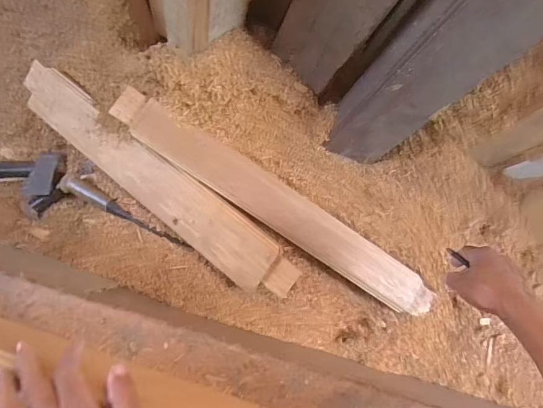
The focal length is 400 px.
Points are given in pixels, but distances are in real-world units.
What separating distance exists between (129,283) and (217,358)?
32.7 cm

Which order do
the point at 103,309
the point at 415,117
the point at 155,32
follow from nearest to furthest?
the point at 103,309 → the point at 415,117 → the point at 155,32

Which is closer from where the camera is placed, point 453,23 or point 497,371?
point 453,23

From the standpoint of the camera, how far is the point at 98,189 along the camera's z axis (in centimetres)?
85.4

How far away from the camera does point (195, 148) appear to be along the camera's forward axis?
0.777 metres

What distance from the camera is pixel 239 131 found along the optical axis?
0.795m

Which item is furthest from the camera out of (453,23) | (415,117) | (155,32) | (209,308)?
(155,32)

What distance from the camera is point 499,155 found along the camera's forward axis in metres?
0.795

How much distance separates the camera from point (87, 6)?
2.698 feet

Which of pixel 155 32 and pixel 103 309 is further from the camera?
pixel 155 32

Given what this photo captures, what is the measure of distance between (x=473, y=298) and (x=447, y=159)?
0.384m

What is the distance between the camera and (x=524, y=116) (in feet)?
2.228

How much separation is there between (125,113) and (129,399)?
1.770 ft

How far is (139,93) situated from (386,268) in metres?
0.606

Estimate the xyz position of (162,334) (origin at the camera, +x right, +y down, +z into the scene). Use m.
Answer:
(-0.143, 0.171, 0.529)

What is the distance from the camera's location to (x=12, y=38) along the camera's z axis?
3.252ft

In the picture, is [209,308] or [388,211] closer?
[209,308]

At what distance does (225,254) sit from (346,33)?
1.409ft

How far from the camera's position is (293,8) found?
613 mm

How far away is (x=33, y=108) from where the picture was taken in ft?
3.003

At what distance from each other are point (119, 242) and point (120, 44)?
399 millimetres

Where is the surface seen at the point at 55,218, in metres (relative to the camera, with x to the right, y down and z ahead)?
(-0.478, 0.032, 0.891)

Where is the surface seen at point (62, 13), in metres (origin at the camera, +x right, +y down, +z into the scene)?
(-0.462, -0.422, 0.893)
